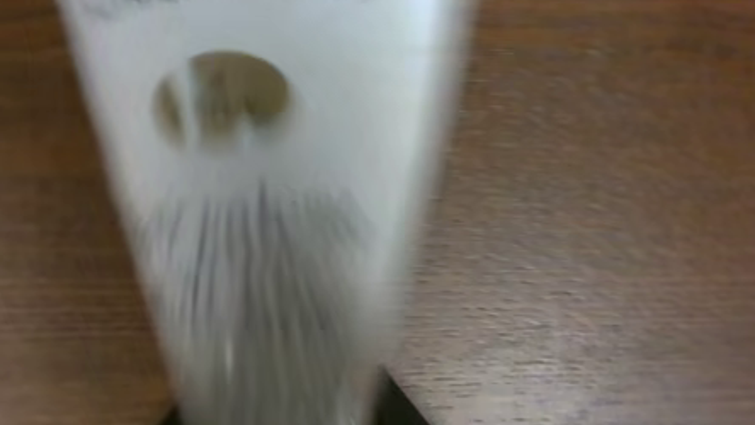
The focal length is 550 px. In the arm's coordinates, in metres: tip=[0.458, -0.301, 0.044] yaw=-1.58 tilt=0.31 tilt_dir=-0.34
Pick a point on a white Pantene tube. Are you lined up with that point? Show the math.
White Pantene tube: pixel (267, 7)
Spot straight below the gripper: (274, 305)
Offset right in the picture ~ -0.002 m
Offset up in the picture ~ 0.073 m
Picture right, in the arm's axes = (cos(yaw), sin(yaw)) = (cos(-1.58), sin(-1.58)) = (-0.009, -1.000)
Picture up, in the arm's axes = (-sin(yaw), cos(yaw)) = (1.000, -0.009)
Move = offset right * picture right + offset up * picture up = -0.002 * (-0.009, -1.000) + 0.073 * (1.000, -0.009) = (0.073, 0.001) m
Goal = tip + move = (0.458, -0.301) + (0.073, 0.001) = (0.531, -0.300) m
Length of the move = sqrt(0.073**2 + 0.001**2) = 0.073 m
Lined up (within 0.02 m)? 0.073 >= 0.02, so no
